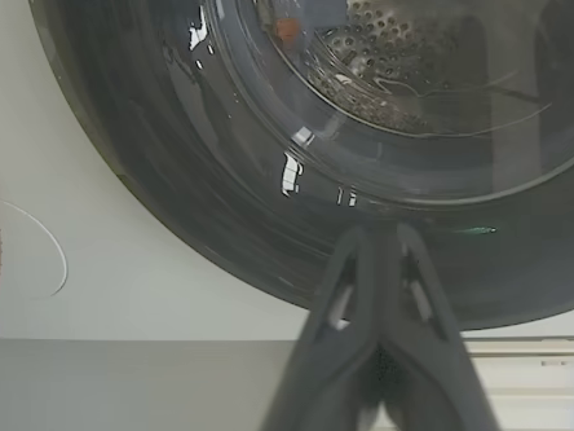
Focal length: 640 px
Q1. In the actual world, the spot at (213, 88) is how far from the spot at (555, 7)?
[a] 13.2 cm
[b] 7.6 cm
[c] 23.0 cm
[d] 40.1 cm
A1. c

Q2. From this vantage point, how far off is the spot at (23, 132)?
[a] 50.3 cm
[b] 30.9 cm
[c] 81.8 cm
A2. a

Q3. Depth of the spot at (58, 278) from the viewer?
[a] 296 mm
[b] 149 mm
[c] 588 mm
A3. c

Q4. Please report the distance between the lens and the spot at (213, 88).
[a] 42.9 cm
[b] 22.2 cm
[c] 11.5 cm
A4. a

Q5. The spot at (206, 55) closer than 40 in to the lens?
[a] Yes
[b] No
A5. a

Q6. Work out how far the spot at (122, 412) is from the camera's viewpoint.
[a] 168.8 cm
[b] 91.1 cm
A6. b

